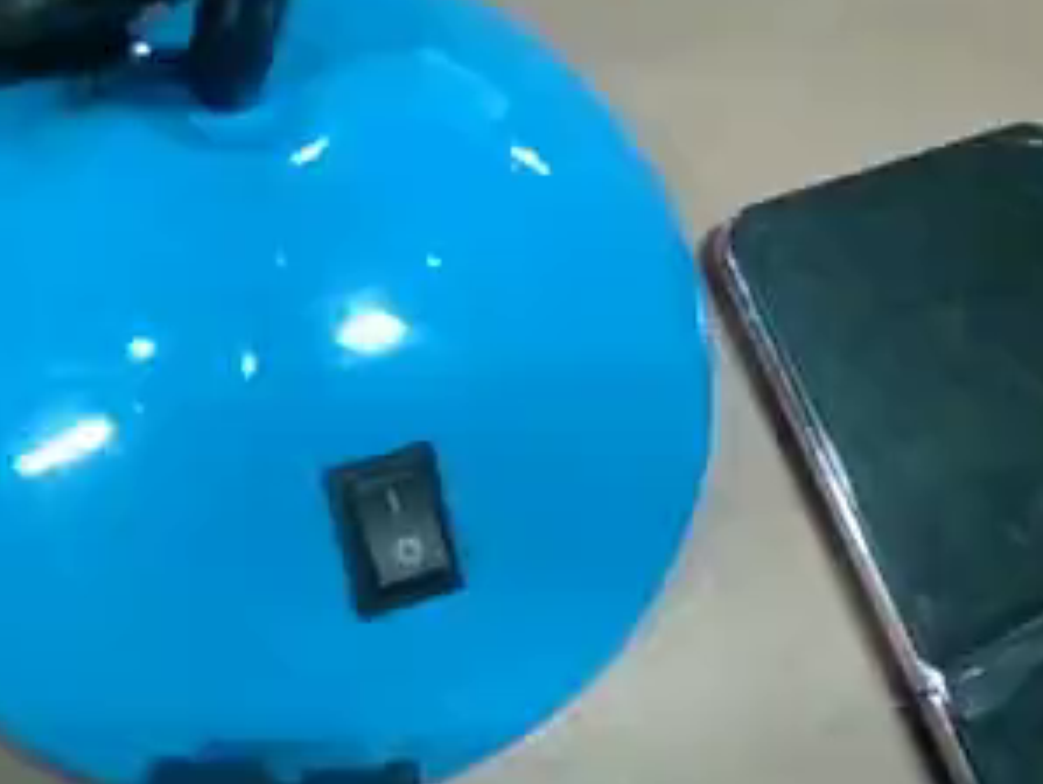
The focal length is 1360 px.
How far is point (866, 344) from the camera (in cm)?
22.8
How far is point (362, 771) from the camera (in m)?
0.135
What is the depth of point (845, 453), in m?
0.222
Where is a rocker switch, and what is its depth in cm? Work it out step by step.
Pixel: (393, 530)
Opposite edges: (378, 455), (409, 602)
Span in the image = sqrt((409 - 378)^2 + (602 - 455)^2) = 150 px
Real span ≈ 2.1 cm
Distance = focal length * real span / span in the image = 1360 * 2.1 / 150 = 19.0 cm
